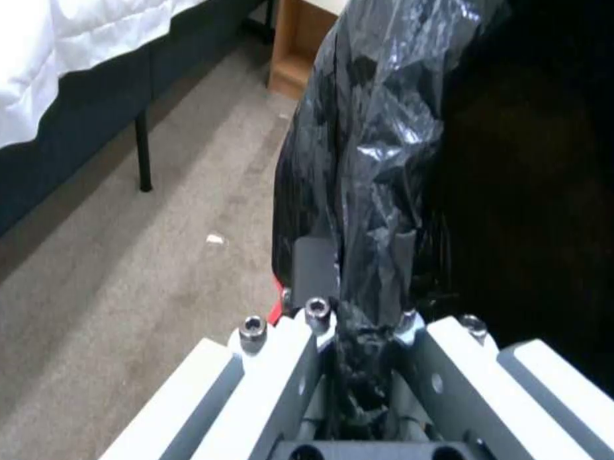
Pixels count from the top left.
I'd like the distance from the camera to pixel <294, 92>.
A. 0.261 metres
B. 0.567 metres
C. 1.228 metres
C. 1.228 metres
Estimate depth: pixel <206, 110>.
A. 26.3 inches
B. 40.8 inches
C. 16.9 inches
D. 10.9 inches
B. 40.8 inches
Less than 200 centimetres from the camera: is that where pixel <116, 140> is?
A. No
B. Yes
B. Yes
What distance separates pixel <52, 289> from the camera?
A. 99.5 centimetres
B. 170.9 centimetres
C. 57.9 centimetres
C. 57.9 centimetres
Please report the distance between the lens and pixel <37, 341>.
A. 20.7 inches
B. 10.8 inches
A. 20.7 inches
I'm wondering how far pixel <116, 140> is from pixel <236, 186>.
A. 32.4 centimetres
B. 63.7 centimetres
A. 32.4 centimetres
